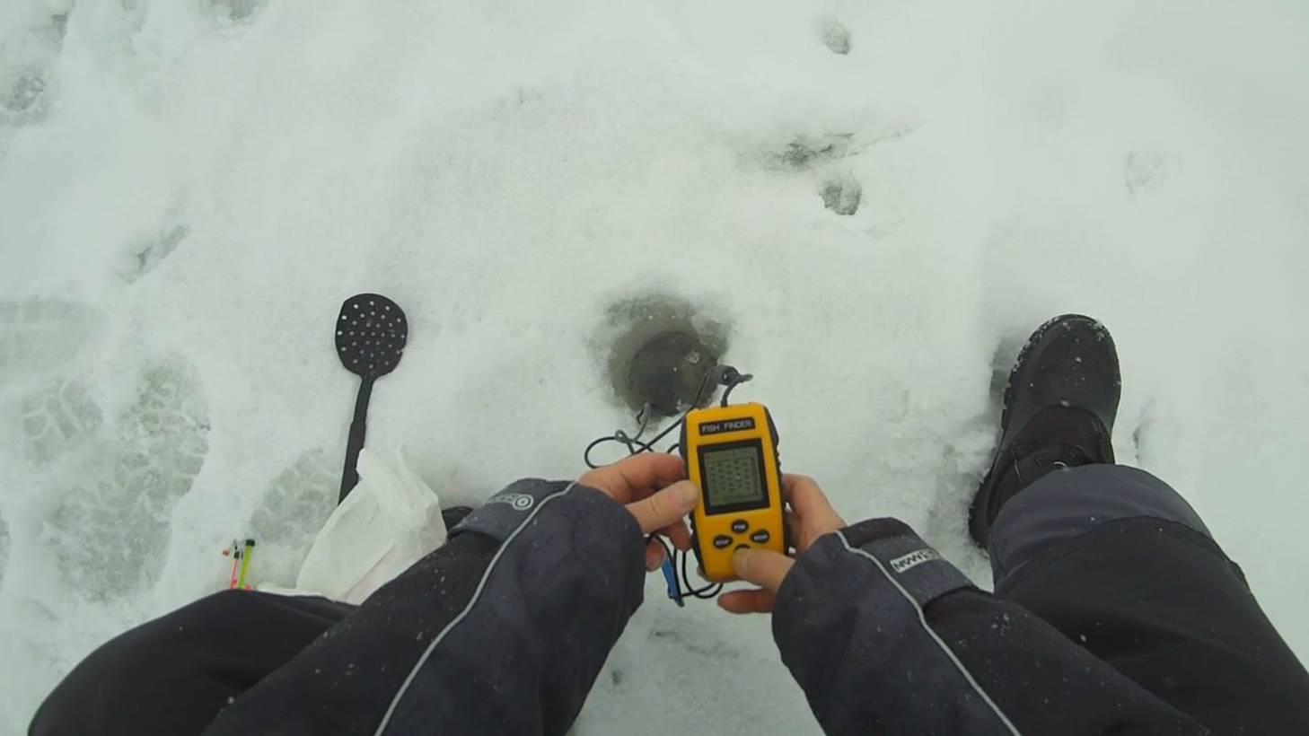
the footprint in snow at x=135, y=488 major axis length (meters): 0.295
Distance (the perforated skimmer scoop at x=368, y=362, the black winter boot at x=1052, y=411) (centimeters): 79.3
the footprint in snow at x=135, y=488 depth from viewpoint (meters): 1.177
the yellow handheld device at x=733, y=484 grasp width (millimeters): 75
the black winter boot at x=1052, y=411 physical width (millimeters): 137
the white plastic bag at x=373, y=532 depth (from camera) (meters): 1.090
